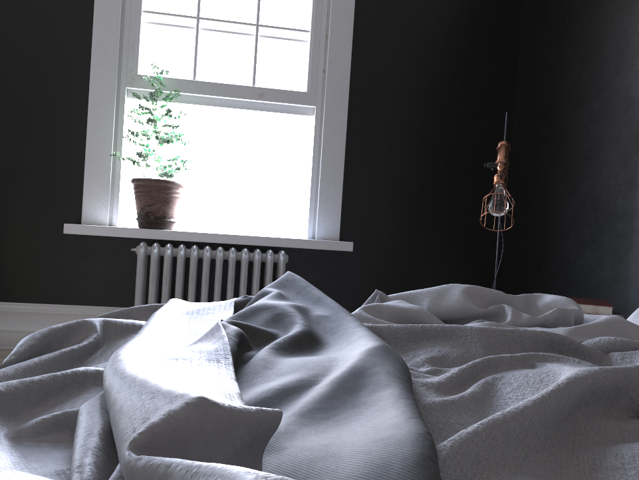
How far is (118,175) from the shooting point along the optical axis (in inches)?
165

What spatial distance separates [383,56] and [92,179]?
2.36 meters

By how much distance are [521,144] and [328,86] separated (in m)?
1.58

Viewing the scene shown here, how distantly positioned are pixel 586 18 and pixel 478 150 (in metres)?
1.22

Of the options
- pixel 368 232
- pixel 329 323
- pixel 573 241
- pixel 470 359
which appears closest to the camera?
pixel 470 359

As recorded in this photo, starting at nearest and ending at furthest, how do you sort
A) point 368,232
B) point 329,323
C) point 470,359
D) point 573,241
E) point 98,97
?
point 470,359 < point 329,323 < point 573,241 < point 98,97 < point 368,232

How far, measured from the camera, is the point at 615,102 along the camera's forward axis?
11.5 ft

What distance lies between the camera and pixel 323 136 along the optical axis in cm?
438

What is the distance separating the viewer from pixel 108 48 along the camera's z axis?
13.6 feet

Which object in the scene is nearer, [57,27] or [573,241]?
[573,241]

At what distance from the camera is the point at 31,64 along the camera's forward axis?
165 inches

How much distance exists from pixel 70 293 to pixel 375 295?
3074 millimetres

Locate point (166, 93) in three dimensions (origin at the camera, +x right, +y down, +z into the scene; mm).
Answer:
(-1107, -1058, 4277)

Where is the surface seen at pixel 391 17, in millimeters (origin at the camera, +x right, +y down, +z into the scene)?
(563, -1724, 4593)

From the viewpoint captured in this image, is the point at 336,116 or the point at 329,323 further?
the point at 336,116

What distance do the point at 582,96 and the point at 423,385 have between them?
11.2ft

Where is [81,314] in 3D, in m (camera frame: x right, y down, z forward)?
(-1.71, 0.54, 4.24)

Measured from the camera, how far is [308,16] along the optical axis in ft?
14.5

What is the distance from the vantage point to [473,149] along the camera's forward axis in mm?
4720

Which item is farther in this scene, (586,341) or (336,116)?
(336,116)

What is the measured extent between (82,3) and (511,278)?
3.79 m

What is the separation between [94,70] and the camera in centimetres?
412

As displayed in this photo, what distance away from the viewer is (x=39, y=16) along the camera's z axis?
4188 mm
